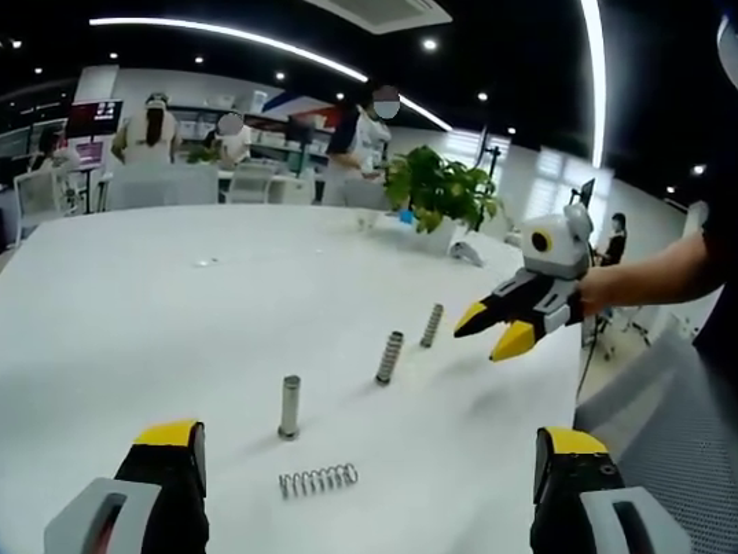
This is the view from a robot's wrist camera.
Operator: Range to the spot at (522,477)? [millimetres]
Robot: ~178 millimetres
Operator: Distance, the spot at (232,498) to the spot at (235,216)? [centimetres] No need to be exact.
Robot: ~85 centimetres
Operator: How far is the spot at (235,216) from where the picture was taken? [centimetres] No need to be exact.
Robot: ~83 centimetres
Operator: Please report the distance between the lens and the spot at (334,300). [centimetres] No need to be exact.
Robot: ~43 centimetres
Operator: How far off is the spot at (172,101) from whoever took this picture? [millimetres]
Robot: ~3118 millimetres
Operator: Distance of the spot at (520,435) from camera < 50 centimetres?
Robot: yes
